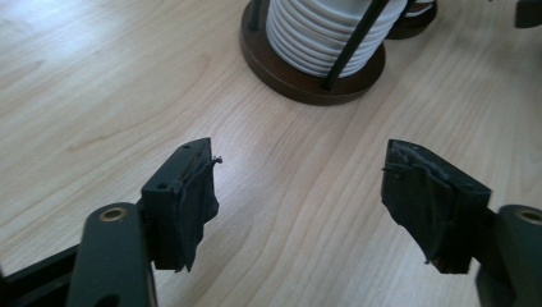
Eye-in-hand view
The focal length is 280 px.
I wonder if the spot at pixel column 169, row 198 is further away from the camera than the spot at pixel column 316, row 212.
no

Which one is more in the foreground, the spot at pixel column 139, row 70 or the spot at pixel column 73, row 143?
the spot at pixel column 73, row 143

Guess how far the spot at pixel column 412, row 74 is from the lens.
21.7 centimetres

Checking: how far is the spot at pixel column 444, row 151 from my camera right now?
19.0 centimetres

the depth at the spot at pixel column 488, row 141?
20.2 centimetres

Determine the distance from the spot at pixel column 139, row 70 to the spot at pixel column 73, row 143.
5.7 centimetres

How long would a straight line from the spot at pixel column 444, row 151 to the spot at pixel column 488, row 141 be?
4.3 centimetres

